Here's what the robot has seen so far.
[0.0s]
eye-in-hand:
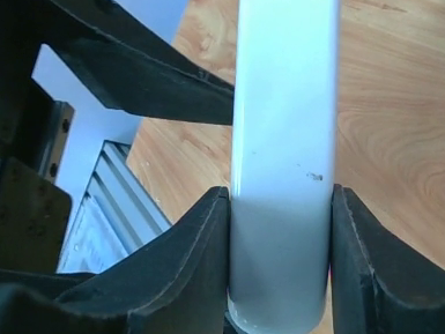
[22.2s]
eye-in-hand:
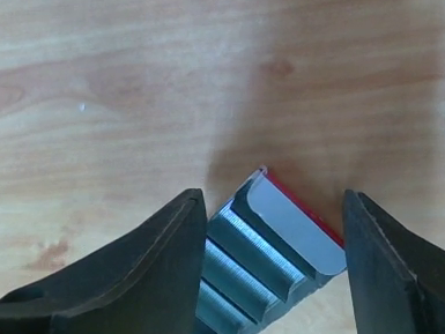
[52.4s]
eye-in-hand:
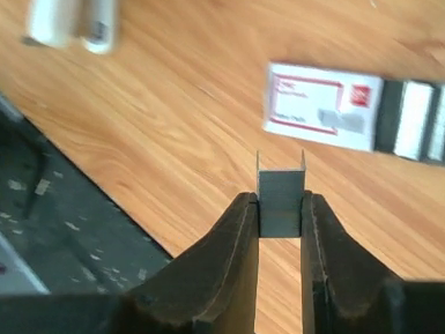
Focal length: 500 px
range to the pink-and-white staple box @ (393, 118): 0.233 meters
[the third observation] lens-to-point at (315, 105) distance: 0.258 meters
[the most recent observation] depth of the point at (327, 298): 0.071 meters
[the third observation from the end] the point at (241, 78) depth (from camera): 0.132 meters
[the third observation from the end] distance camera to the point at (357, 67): 0.331 meters
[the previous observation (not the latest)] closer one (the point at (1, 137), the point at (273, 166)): The point at (273, 166)
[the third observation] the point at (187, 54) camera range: 0.327 meters
